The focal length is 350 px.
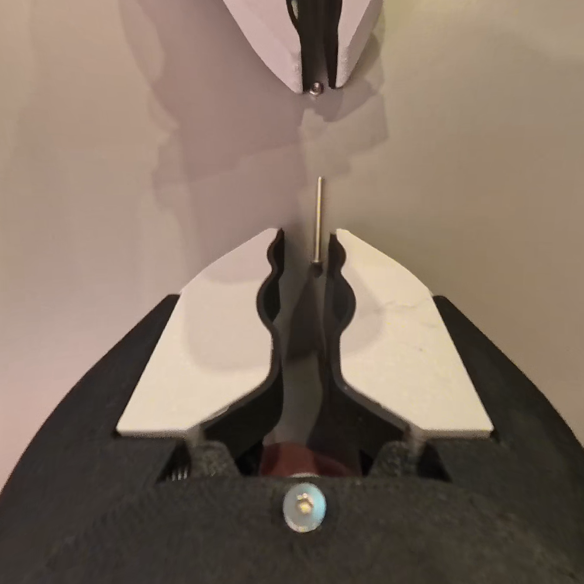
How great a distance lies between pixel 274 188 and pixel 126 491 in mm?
115

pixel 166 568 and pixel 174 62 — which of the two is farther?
pixel 174 62

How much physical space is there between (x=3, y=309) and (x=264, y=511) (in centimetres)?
14.9

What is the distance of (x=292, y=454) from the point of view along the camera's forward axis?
0.490 ft

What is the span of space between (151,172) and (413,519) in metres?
0.144

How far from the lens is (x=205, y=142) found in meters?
0.143

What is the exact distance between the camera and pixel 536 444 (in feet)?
0.202

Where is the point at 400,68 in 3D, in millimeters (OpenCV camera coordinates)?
(46, -96, 140)

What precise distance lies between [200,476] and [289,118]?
0.132 meters

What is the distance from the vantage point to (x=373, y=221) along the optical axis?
144mm

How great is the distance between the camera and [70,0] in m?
0.139

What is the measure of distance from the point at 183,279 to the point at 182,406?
0.279ft

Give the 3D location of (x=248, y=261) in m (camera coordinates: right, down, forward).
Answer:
(-0.013, -0.010, 0.107)

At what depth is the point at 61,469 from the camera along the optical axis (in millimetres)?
61

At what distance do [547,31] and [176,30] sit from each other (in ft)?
0.521

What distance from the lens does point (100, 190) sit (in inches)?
5.67

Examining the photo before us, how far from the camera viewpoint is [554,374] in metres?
0.147

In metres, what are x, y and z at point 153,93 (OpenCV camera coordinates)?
(-0.057, -0.083, 0.141)

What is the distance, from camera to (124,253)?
14.6cm
